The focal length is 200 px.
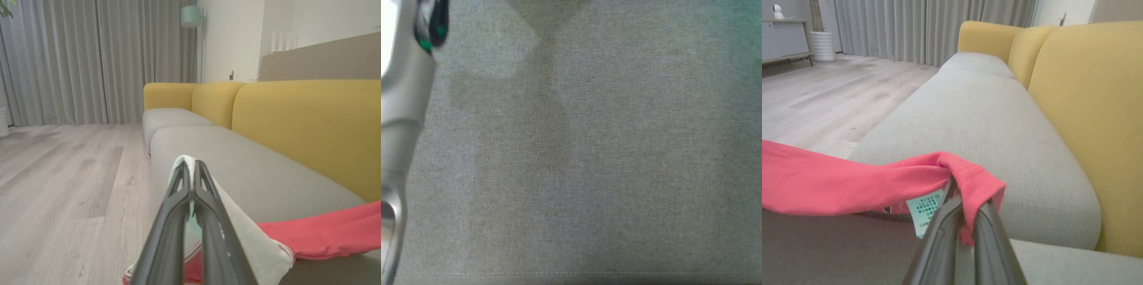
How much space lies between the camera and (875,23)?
3.23m

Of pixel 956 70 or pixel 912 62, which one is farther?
pixel 912 62

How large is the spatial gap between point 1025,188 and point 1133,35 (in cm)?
45.6

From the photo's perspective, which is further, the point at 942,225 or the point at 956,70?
the point at 956,70

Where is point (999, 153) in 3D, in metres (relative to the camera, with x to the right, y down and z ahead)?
(0.103, 0.024, 0.425)

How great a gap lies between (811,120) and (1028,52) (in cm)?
146.8

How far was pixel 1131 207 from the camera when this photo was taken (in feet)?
1.06

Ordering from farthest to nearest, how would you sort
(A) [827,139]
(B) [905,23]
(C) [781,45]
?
(B) [905,23]
(C) [781,45]
(A) [827,139]

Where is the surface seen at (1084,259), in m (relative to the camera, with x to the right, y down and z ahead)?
(0.172, 0.153, 0.230)

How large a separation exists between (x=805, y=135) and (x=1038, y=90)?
4.205 feet

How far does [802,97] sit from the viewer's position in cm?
159.1

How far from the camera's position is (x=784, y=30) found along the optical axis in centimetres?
208.1

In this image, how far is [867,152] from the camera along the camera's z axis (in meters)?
0.42

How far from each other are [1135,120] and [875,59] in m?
3.62

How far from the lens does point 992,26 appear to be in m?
2.24

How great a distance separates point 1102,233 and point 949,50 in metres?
3.32

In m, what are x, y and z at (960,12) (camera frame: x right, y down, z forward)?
(0.128, -1.897, 2.968)

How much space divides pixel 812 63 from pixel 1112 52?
3048 millimetres

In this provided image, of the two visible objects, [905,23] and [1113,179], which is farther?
[905,23]

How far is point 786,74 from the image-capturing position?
214.7 centimetres

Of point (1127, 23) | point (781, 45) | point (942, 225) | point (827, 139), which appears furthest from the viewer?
point (781, 45)

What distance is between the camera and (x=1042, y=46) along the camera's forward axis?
1.12 metres

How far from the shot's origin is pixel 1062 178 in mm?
386
